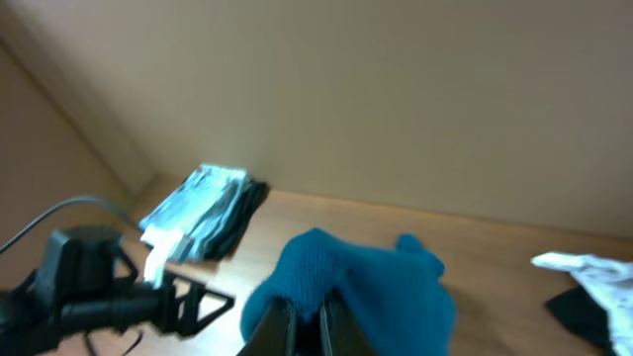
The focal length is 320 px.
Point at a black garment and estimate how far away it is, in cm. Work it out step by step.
Pixel: (572, 307)
Endpoints: (575, 333), (601, 309)
Apparent size = √((601 − 575)² + (333 − 309)²) = 35 px
Actual size ≈ 6.1 cm
Depth = focal length × actual size ÷ apparent size = 320 × 6.1 ÷ 35 = 55.8 cm
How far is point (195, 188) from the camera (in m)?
0.96
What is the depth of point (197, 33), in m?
0.62
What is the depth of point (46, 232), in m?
0.89
